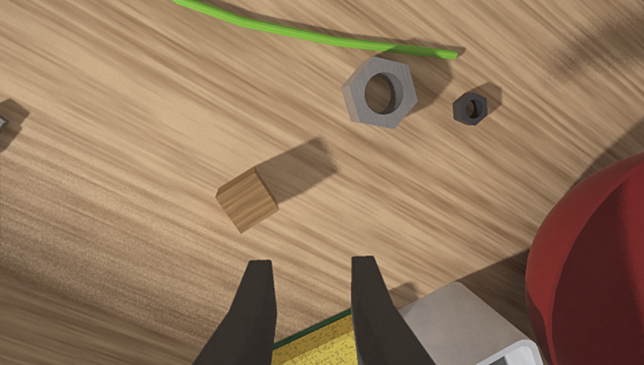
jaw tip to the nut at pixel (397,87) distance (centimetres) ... 15.2
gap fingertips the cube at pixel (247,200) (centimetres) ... 10.2
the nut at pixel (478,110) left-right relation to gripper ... right
